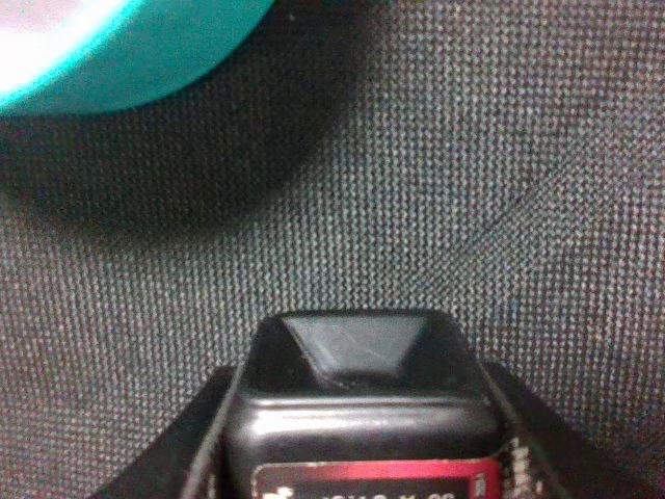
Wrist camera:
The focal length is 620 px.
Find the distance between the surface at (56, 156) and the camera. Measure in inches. 5.5 in, roughly.
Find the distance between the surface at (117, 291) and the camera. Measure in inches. 5.7 in, roughly.
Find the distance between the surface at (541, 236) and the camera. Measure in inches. 5.3 in, roughly.
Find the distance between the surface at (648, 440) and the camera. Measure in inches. 3.9 in, roughly.
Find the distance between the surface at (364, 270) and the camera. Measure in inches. 5.5 in, roughly.
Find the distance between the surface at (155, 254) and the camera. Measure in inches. 5.6 in, roughly.
